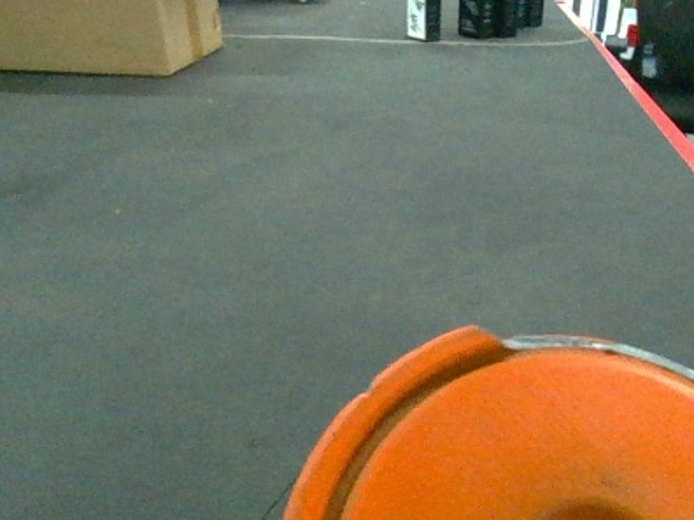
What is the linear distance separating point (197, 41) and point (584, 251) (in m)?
0.931

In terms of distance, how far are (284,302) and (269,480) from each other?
19.4cm

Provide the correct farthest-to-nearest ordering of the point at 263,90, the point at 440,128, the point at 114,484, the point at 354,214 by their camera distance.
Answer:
the point at 263,90, the point at 440,128, the point at 354,214, the point at 114,484

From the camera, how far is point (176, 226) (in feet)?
2.301

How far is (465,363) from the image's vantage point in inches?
2.79

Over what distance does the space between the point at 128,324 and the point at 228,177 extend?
310mm

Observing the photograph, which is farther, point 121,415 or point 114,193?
point 114,193

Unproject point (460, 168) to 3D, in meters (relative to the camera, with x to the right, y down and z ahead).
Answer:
(0.134, -0.107, 0.829)

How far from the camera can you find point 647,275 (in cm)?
58.9

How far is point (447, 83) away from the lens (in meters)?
1.178

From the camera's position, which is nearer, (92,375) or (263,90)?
(92,375)

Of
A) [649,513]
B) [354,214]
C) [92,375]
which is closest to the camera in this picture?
[649,513]

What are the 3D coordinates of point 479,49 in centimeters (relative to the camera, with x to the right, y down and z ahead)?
(26.5, -41.8, 140.4)

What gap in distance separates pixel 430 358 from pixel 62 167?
2.825 ft

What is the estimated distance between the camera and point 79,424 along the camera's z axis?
444mm

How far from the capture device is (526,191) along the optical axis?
0.764m

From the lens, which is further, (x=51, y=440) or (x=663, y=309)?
(x=663, y=309)

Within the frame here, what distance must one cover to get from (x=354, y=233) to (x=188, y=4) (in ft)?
2.576

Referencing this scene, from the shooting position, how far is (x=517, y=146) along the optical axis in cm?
89.6

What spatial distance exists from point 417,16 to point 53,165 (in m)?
0.867

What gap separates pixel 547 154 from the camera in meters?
0.868

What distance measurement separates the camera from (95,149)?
2.987ft

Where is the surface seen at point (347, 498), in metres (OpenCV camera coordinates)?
(0.000, 0.024, 0.069)
